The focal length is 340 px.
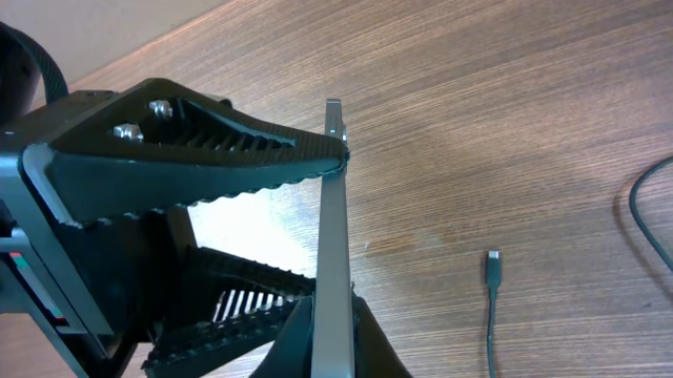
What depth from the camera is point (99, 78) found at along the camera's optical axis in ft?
1.850

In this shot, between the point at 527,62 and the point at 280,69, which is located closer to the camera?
the point at 527,62

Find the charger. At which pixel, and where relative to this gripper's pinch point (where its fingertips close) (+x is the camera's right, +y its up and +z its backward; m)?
(492, 267), offset (0.140, -0.035, -0.202)

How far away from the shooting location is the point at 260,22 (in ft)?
1.508

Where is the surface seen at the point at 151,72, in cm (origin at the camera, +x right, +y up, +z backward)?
(-27.8, 17.6, -51.8)

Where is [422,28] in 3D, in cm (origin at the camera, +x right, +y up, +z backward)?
(9.7, 17.4, -37.1)

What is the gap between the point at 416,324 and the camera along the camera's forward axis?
315 mm

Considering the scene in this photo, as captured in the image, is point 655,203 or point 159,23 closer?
point 655,203

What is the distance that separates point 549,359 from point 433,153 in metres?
0.200

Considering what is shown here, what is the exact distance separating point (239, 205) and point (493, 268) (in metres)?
0.283

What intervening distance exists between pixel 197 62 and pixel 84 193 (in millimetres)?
462

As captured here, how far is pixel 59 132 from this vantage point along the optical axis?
8.2 centimetres

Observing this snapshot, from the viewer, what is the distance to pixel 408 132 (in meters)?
0.354

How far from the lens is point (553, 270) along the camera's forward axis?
11.20 inches

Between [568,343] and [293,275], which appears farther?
[568,343]

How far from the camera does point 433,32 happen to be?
1.200 feet

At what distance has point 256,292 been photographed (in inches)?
6.34

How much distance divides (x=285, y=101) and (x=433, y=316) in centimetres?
29.1
